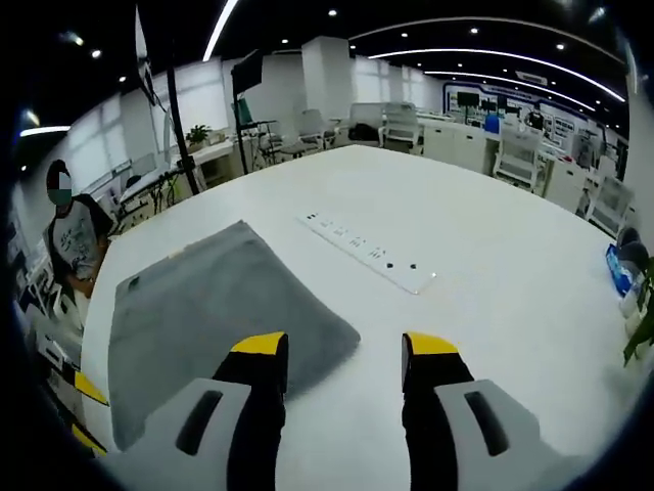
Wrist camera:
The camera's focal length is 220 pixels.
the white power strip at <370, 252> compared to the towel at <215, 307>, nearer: towel
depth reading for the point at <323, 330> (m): 0.223
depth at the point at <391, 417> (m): 0.137
